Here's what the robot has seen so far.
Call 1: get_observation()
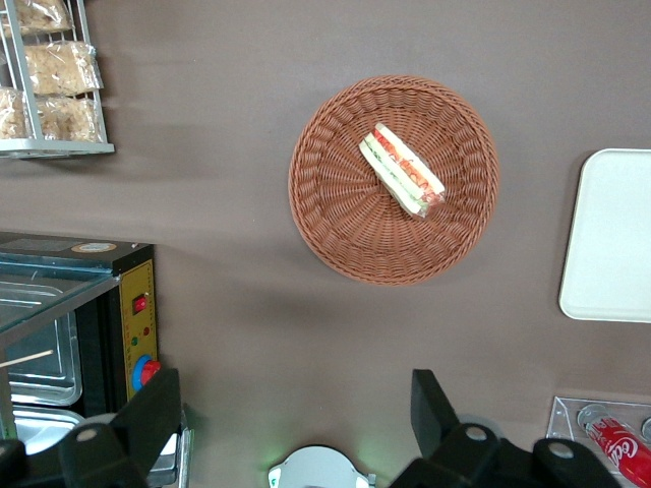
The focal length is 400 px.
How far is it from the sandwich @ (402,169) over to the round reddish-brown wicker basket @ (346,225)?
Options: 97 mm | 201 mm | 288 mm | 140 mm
140 mm

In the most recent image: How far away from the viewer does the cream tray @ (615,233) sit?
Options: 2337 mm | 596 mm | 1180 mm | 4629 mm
596 mm

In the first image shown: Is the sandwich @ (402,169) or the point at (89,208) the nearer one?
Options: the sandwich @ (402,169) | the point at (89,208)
the sandwich @ (402,169)

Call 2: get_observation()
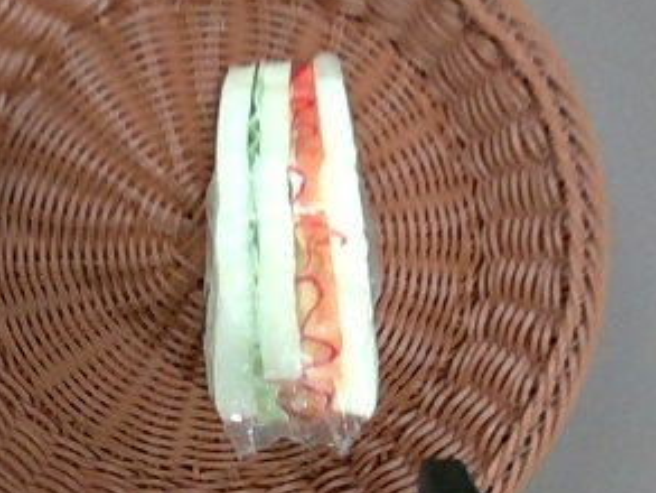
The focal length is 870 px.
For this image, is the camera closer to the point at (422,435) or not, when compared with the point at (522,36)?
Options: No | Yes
No

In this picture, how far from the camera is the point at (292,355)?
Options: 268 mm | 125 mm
268 mm

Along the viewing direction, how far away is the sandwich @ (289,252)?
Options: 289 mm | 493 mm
289 mm

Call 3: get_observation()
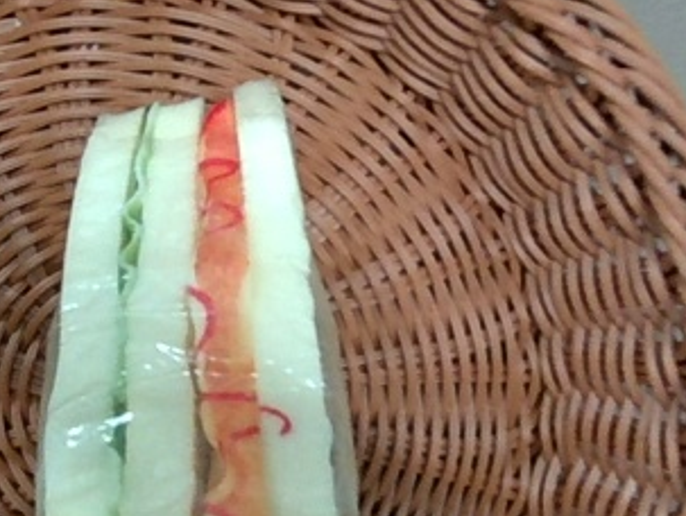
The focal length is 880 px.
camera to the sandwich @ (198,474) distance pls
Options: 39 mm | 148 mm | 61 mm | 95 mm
148 mm

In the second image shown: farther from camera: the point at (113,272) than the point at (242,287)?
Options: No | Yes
Yes

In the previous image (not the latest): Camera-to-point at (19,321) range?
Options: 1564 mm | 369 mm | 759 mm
369 mm

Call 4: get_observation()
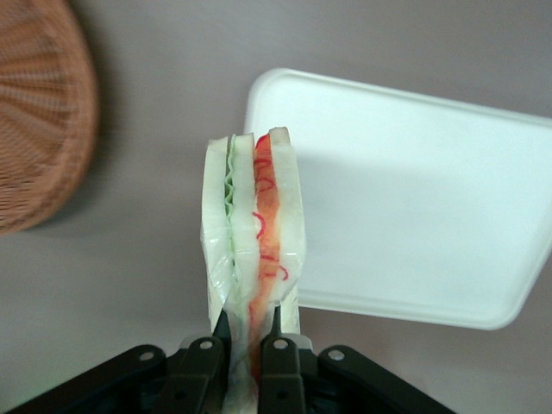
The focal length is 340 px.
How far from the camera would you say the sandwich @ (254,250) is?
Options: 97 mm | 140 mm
140 mm

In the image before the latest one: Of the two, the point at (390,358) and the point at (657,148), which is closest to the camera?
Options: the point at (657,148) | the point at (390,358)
the point at (657,148)

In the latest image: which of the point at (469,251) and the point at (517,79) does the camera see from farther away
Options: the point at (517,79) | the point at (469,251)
the point at (469,251)

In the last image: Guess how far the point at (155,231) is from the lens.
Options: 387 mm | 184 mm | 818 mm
387 mm

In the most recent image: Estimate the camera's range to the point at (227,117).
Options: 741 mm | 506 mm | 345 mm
345 mm

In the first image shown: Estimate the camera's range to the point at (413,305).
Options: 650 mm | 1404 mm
650 mm

